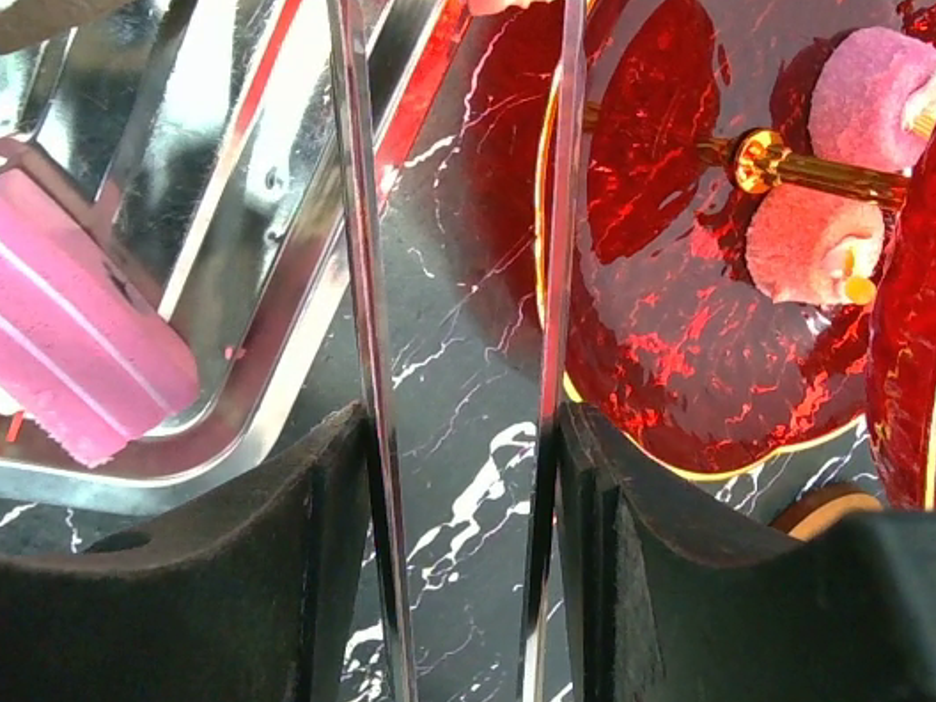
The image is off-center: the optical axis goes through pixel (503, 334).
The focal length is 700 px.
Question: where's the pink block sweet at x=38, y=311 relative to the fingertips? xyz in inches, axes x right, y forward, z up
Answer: (-3.9, 0.3, 0.9)

